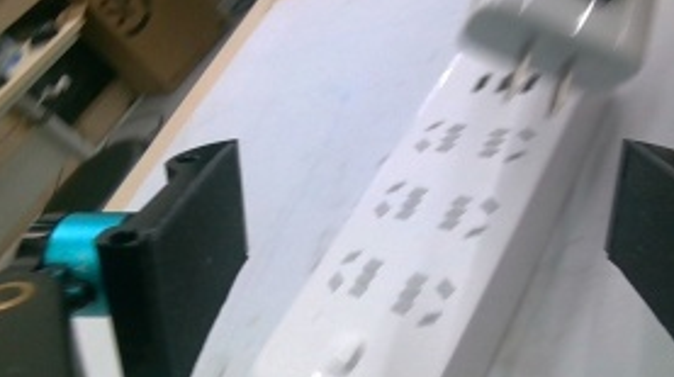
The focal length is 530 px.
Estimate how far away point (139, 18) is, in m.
2.345
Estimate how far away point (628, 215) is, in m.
0.102
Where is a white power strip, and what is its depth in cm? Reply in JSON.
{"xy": [378, 356], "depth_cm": 20.6}
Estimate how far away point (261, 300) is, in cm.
30.1
